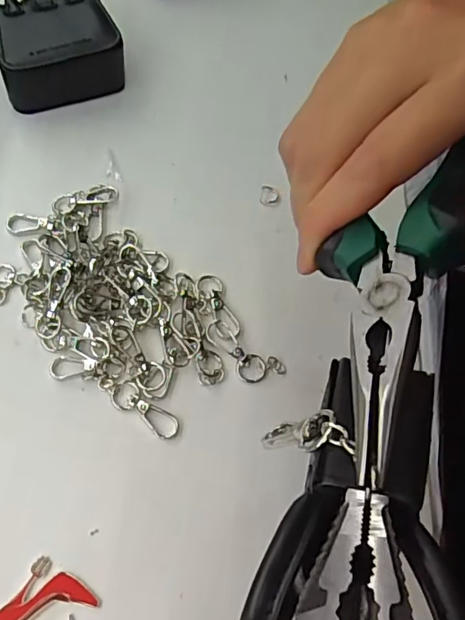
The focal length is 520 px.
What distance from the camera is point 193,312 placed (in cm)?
28.8

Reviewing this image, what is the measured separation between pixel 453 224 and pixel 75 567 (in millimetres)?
207

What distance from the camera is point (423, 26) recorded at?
17.4 centimetres

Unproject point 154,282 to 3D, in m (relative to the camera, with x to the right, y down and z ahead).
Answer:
(-0.045, -0.014, 0.290)

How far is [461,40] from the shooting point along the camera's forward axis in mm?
169

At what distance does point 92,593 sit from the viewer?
0.725ft

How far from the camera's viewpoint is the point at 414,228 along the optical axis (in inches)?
6.89

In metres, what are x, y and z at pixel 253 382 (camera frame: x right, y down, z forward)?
(0.010, 0.040, 0.278)

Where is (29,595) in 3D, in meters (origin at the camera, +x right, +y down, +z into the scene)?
(-0.091, 0.130, 0.215)

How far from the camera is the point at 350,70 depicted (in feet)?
0.625

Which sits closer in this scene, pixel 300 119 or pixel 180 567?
pixel 300 119

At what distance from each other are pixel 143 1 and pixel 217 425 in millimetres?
322

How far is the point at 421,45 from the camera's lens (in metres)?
0.174

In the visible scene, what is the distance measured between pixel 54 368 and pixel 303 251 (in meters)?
0.146

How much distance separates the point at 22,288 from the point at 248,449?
15.0 cm

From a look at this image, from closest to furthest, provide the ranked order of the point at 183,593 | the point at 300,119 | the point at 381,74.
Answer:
1. the point at 381,74
2. the point at 300,119
3. the point at 183,593

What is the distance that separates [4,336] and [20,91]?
15.9 centimetres

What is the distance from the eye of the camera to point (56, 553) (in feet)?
0.742

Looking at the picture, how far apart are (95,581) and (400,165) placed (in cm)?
21.0

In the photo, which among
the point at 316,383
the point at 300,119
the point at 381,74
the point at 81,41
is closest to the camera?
the point at 381,74

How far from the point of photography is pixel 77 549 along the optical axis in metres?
0.229

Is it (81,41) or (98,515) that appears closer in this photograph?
(98,515)

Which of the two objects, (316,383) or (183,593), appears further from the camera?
(316,383)
